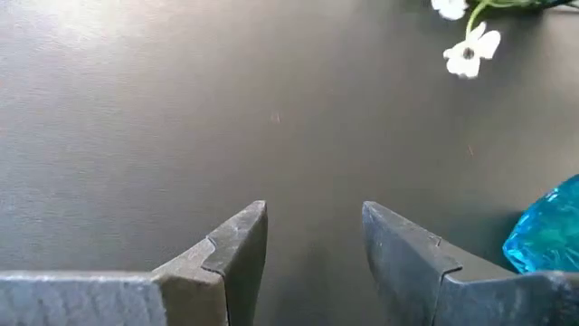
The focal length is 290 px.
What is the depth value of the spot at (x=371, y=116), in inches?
7.1 in
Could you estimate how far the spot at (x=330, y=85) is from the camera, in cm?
18.0 cm
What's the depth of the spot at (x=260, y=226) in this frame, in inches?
3.5 in
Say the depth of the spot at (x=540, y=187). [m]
0.195 m
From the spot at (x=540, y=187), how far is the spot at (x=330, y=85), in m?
0.158 m
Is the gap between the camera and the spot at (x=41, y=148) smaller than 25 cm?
yes
